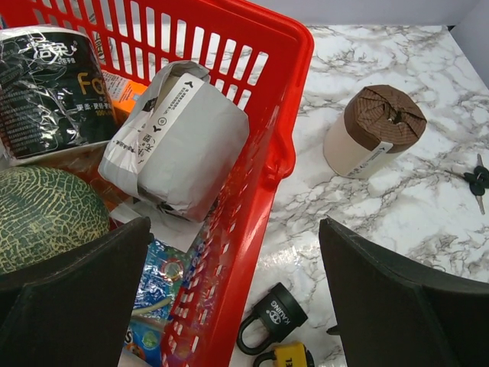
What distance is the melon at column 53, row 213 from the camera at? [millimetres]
232
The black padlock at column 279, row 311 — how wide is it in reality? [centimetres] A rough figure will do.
5
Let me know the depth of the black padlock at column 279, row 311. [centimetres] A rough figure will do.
36
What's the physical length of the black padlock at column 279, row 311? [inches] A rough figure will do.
3
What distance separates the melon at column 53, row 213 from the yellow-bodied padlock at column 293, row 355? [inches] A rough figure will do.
12
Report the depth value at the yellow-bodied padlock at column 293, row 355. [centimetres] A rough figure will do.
35
